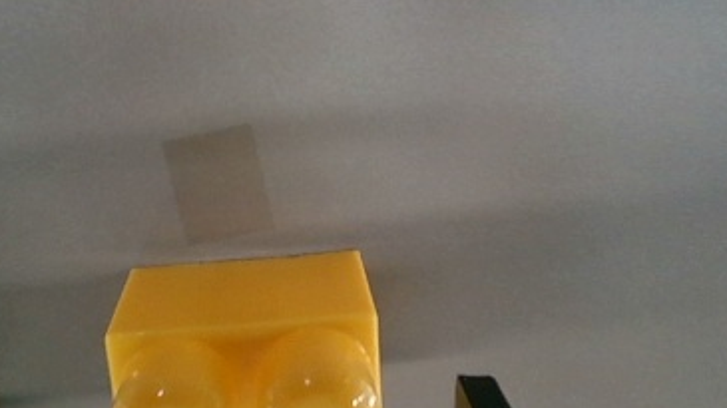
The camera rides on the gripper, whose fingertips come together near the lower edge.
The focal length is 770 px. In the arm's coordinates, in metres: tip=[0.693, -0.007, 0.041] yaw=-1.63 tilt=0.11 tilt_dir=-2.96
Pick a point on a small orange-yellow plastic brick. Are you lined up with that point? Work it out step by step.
Small orange-yellow plastic brick: pixel (243, 367)
Where the gripper would land: (233, 346)
Gap right in the image ~ 0.002 m
Gap up in the image ~ -0.005 m
Image right, in the arm's axes = (cos(yaw), sin(yaw)) = (cos(-1.63), sin(-1.63)) = (-0.059, -0.998)
Image up, in the arm's axes = (-sin(yaw), cos(yaw)) = (0.998, -0.059)
Move = gap right * image right + gap up * image up = 0.002 * (-0.059, -0.998) + (-0.005) * (0.998, -0.059) = (-0.005, -0.002) m
Target = tip + move = (0.693, -0.007) + (-0.005, -0.002) = (0.688, -0.009) m
Length of the move = sqrt((-0.005)**2 + (-0.002)**2) = 0.005 m
Lined up (within 0.02 m)? 0.005 < 0.02, so yes
